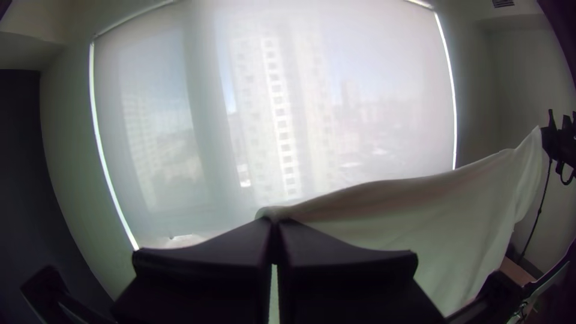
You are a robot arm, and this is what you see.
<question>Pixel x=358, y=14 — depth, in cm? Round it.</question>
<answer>It's roughly 69 cm from the lens.</answer>
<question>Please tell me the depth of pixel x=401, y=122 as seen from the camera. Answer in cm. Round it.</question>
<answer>Its depth is about 83 cm.</answer>
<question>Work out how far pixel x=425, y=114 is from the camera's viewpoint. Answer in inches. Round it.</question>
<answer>The camera is 33 in from pixel x=425, y=114.</answer>
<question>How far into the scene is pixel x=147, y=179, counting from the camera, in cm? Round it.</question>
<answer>It's about 78 cm away.</answer>
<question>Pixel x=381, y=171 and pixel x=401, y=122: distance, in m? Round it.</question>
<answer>Estimated: 0.26 m.</answer>
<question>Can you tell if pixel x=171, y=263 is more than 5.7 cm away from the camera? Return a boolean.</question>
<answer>false</answer>
